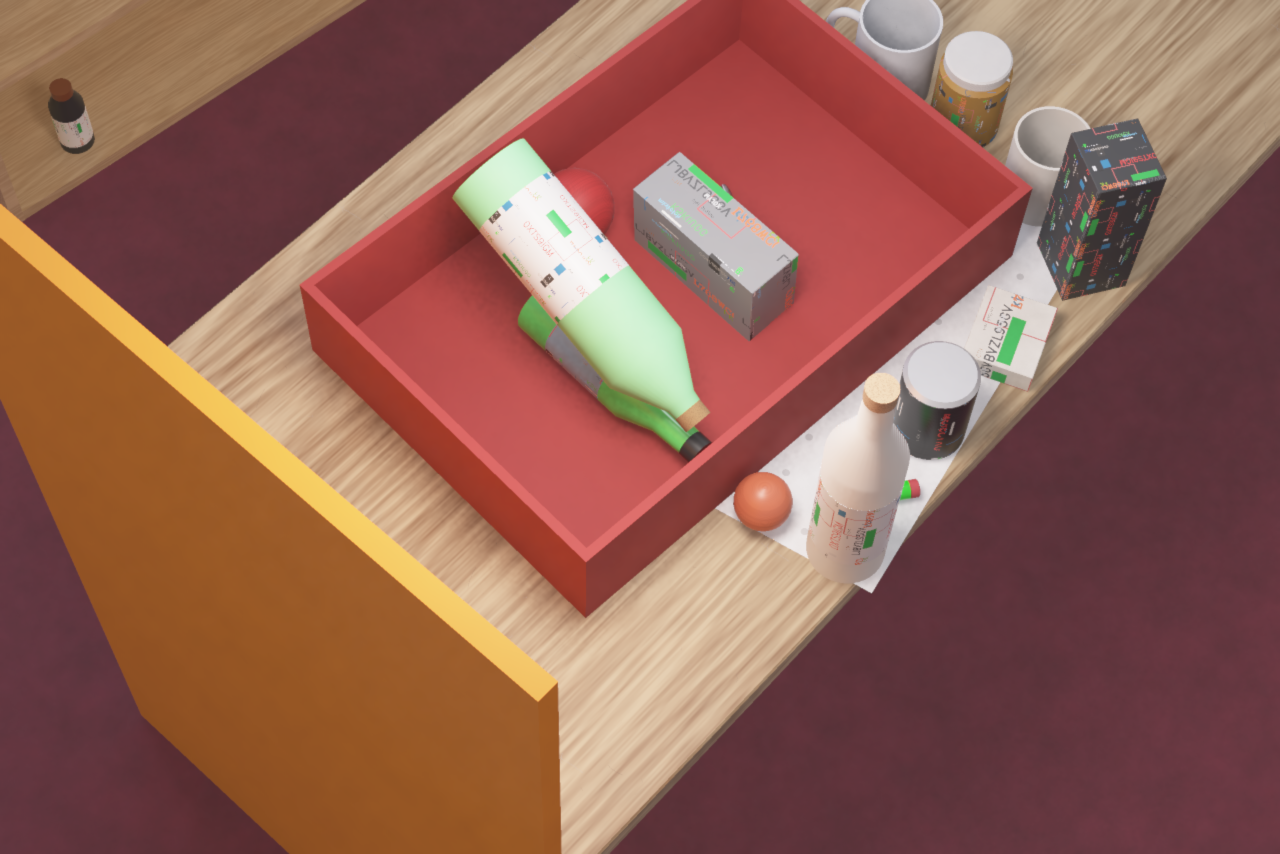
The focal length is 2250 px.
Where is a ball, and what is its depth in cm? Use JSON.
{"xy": [763, 501], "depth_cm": 211.5}
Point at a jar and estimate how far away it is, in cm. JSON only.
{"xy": [974, 84], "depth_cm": 228.8}
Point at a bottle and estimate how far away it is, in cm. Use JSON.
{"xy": [859, 487], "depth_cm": 197.1}
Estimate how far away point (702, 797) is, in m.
2.732
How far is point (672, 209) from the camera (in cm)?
222.3
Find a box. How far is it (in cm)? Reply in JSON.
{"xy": [1009, 336], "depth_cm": 224.2}
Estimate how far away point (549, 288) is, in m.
2.098
